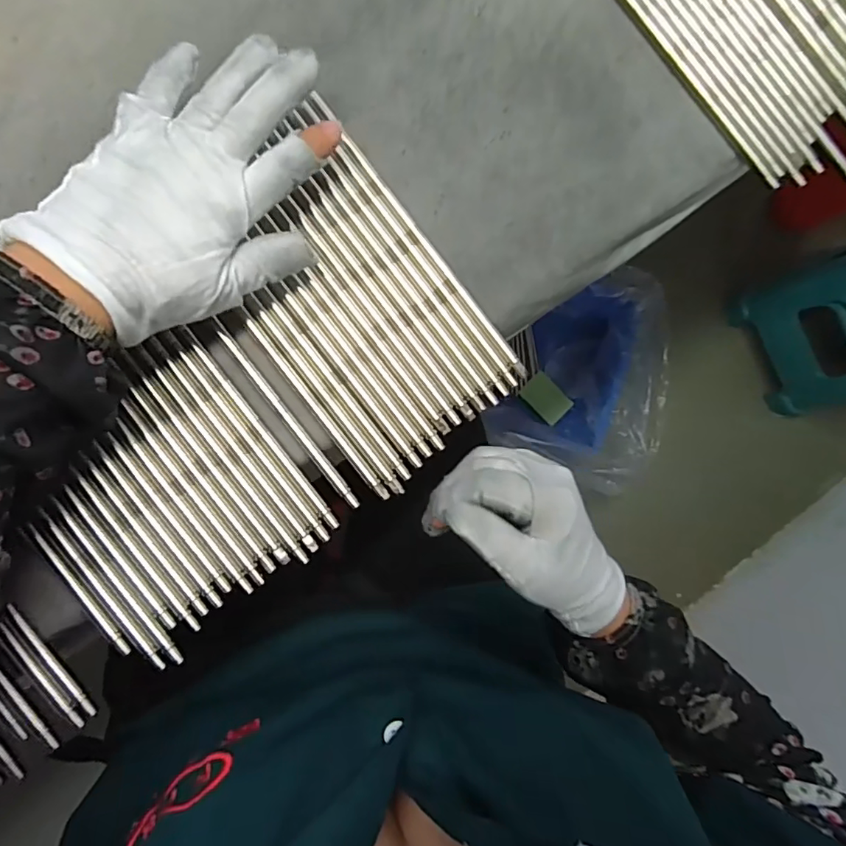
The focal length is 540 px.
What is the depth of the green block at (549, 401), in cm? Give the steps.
Edge pixels: (527, 380), (563, 416)
Physical size: about 9.9 cm
Apparent size = sqrt((563 - 527)^2 + (416 - 380)^2) = 51 px
Distance from the camera = focal length * physical size / apparent size = 540 * 9.9 / 51 = 104.8 cm
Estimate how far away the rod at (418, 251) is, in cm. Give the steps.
Edge pixels: (295, 113), (519, 382)
Physical size: about 19.6 cm
Apparent size = sqrt((519 - 295)^2 + (382 - 113)^2) = 350 px
Distance from the camera = focal length * physical size / apparent size = 540 * 19.6 / 350 = 30.2 cm
